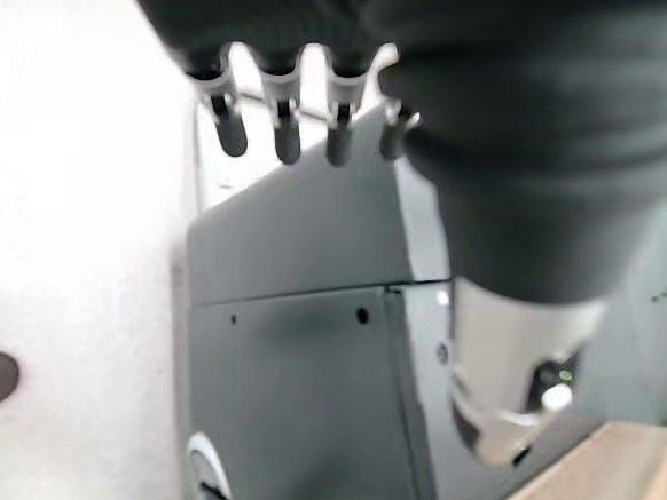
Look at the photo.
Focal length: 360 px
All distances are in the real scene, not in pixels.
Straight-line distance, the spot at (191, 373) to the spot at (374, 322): 32.0 cm.
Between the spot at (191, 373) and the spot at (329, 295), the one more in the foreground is the spot at (329, 295).
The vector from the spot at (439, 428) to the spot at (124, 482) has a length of 43.8 cm.
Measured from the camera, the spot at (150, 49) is 61.7 cm away.
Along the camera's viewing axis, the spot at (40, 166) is 47.5 cm out.
